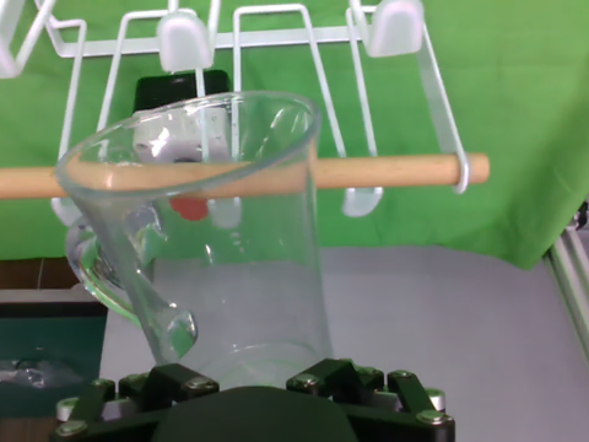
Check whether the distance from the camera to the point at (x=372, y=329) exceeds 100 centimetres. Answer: nope
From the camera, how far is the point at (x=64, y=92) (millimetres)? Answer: It's about 414 millimetres away.
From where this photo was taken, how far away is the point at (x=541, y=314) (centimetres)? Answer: It's roughly 73.1 centimetres from the lens.
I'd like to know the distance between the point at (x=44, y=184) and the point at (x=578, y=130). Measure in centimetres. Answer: Around 42.2 centimetres, point to point.
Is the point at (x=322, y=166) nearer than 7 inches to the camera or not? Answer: nope
